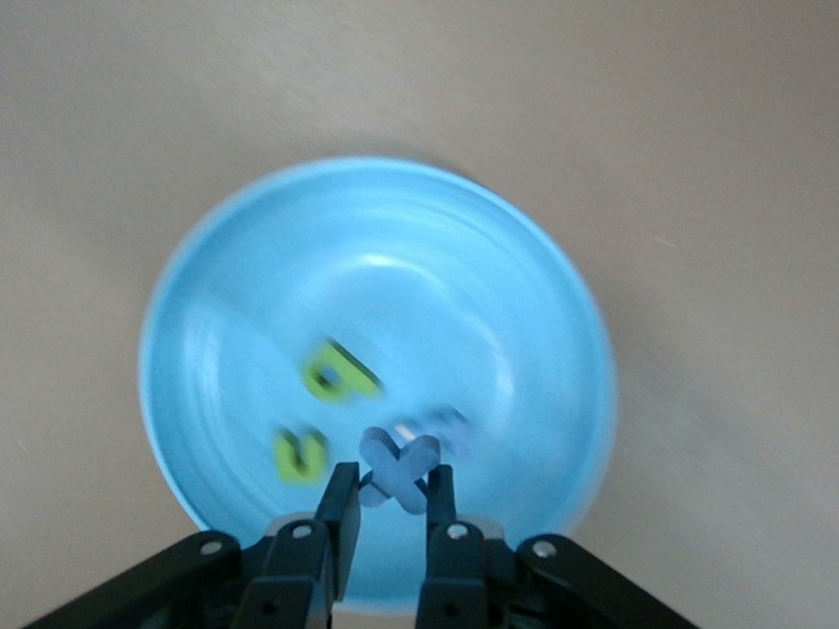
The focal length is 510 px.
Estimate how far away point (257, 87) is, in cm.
21.7
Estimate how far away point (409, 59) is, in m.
0.213
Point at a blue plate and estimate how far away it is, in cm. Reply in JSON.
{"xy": [357, 294], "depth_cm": 22.7}
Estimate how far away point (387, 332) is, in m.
0.230
